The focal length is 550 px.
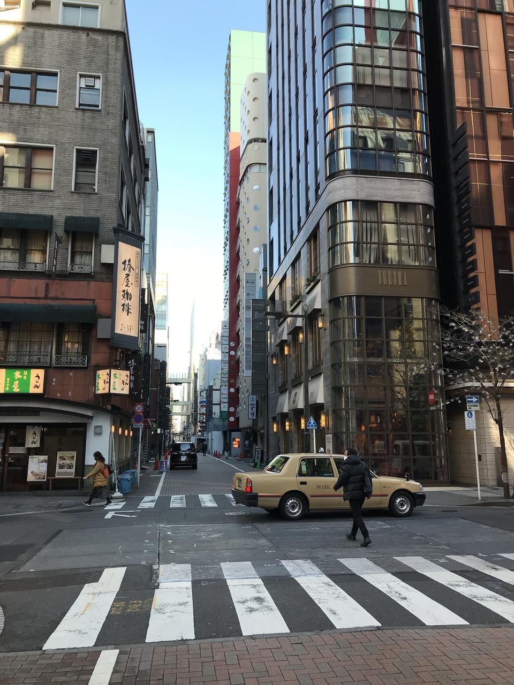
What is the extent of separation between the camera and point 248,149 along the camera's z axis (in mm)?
68688

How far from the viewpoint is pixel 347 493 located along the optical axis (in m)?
10.7

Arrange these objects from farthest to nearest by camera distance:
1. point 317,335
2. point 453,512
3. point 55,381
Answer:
point 317,335, point 55,381, point 453,512

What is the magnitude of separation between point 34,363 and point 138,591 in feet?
57.4

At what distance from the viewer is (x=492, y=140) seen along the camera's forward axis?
1041 inches

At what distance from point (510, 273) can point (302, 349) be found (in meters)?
13.4

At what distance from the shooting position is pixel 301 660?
17.1 feet

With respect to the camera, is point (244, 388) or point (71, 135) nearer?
point (71, 135)

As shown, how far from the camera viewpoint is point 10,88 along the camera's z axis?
84.3 ft

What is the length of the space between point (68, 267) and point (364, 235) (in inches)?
533

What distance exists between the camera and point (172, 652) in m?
5.42

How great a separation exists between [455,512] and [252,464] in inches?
1176

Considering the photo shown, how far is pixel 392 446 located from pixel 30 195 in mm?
19577

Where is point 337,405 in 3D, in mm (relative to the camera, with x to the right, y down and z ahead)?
(3650, 2869, 25266)

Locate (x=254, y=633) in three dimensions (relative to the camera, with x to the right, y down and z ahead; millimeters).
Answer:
(-31, 3106, 5914)

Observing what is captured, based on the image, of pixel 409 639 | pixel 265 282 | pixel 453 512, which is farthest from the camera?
pixel 265 282

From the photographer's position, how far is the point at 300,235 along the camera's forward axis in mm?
34375

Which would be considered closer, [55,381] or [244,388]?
[55,381]

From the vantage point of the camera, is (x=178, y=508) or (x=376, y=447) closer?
(x=178, y=508)

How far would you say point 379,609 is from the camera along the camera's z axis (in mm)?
6711

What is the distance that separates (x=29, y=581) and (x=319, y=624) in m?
4.72

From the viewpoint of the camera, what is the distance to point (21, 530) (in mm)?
13000

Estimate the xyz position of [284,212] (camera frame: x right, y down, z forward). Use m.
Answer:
(2.00, -9.59, 40.91)
